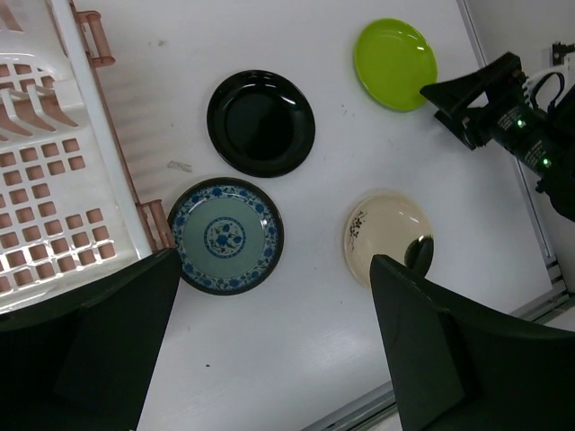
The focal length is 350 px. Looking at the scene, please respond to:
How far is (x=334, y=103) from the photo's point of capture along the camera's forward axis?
53.3 cm

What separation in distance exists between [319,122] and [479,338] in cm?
48.6

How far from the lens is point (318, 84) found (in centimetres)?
52.8

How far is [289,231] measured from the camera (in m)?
0.493

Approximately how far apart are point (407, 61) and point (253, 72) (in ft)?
0.872

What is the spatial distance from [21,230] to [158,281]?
0.358 meters

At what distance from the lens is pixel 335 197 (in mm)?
518

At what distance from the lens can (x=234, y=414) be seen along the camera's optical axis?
1.471 ft

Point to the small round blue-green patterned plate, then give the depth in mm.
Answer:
(225,235), 463 mm

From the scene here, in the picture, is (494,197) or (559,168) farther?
(494,197)

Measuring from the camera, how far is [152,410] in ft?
1.381

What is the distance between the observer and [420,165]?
0.568 m

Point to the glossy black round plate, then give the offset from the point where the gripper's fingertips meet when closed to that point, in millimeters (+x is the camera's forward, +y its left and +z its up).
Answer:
(260, 123), offset (339, 31, 148)

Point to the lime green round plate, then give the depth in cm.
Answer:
(395,64), 56.6 cm

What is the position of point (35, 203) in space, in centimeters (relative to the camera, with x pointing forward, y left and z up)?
(39.2, 28.3, 1.7)

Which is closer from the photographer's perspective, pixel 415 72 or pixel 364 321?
pixel 364 321

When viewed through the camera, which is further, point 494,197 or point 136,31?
point 494,197

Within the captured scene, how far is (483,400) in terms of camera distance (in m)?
0.066

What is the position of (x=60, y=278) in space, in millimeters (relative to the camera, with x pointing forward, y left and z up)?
(394, 256, -68)

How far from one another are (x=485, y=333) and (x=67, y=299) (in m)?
0.097
